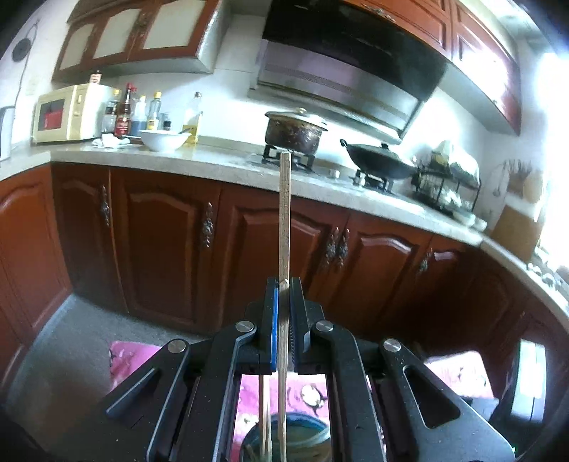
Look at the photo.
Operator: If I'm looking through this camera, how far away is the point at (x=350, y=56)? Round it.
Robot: 72 cm
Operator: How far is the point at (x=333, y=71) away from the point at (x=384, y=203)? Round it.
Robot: 70 cm
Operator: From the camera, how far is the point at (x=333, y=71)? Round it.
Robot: 81 cm
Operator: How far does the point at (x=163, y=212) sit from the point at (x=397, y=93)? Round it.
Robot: 118 cm
